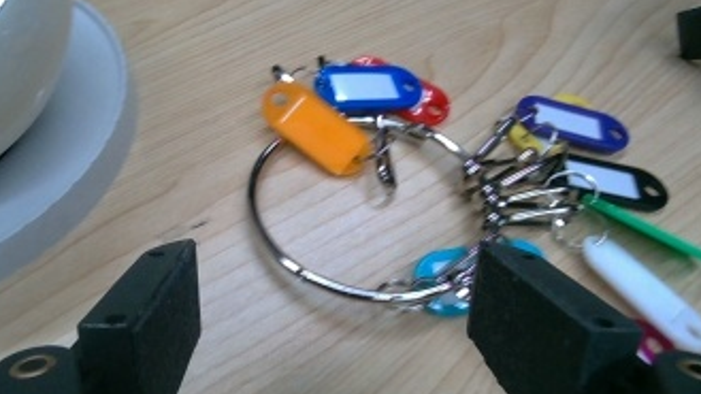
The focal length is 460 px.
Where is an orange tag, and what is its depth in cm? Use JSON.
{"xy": [305, 122], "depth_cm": 17.8}
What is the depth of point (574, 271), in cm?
16.4
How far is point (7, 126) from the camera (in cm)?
12.6
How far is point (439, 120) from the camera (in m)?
0.19
